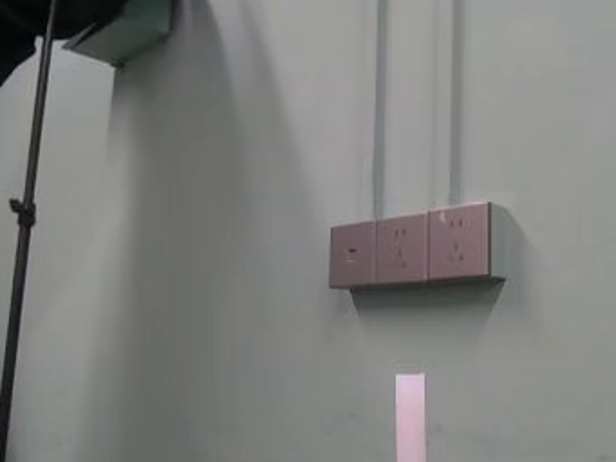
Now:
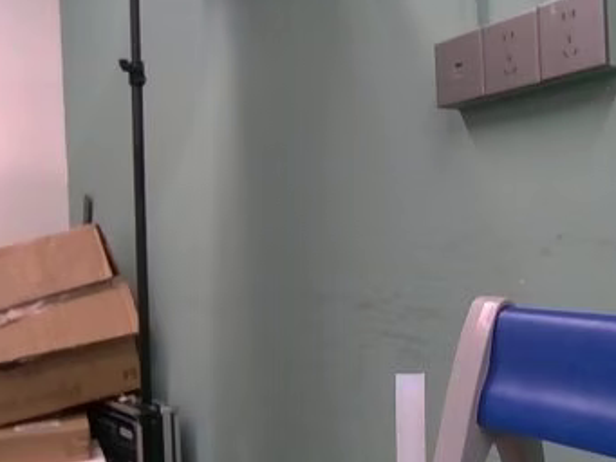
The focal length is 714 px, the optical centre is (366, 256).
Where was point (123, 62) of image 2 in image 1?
[14, 202]
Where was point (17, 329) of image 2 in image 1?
out of view
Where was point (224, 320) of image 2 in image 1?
out of view
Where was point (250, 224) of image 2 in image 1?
[128, 369]
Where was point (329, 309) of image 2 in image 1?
out of view
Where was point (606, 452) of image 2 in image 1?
out of view
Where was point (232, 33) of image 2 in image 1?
[132, 175]
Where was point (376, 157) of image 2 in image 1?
[265, 323]
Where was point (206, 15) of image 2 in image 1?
[108, 153]
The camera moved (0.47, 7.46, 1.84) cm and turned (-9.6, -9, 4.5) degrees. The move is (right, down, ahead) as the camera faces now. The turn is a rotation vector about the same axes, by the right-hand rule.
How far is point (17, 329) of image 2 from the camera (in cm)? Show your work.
Same point in image 1: out of view, so can't triangulate
Depth by eye ≈ 168.5 cm
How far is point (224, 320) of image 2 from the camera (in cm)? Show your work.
Same point in image 1: out of view, so can't triangulate
Depth by eye ≈ 156.8 cm
